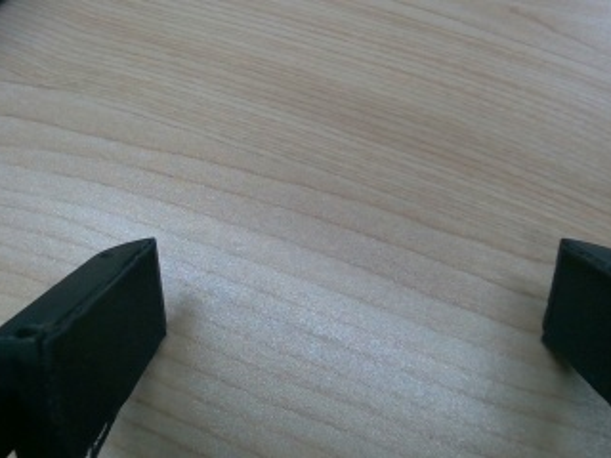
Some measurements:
**Question:** Range to point 327,405 in inches?
**Answer:** 3.6 in

**Question:** How much distance separates the camera from point 216,350 in inches?
**Answer:** 3.8 in

**Question:** Give me the range from the camera to point 90,145. Measure in inches.
**Answer:** 4.9 in

**Question:** Compute the depth of point 400,178 in camera coordinates. Measure in inches.
**Answer:** 4.6 in

**Question:** Which one is less deep in the scene, point 317,432 or point 589,222?
**Answer:** point 317,432

**Question:** Find the distance between point 503,92 and point 216,350. Measure in inches.
**Answer:** 4.5 in

**Question:** Work out how far point 503,92 is from the camera's viewpoint. Measure in inches.
**Answer:** 5.1 in

**Question:** What's the 3D distance point 90,145 to point 400,178 in inches?
**Answer:** 3.6 in

